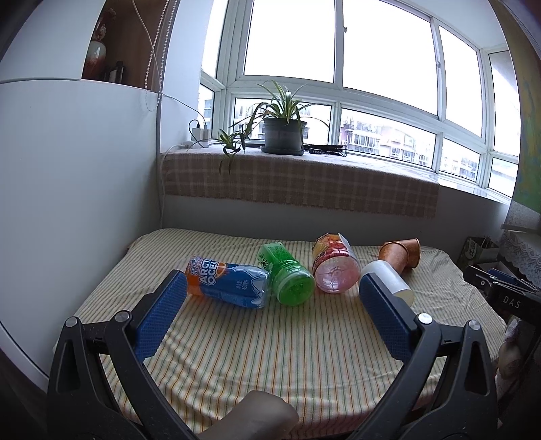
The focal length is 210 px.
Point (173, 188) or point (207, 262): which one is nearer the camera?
Point (207, 262) is in front.
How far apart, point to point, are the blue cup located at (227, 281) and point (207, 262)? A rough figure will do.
48 mm
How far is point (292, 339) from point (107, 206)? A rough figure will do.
Roughly 468 mm.
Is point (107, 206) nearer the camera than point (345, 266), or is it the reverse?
It's point (345, 266).
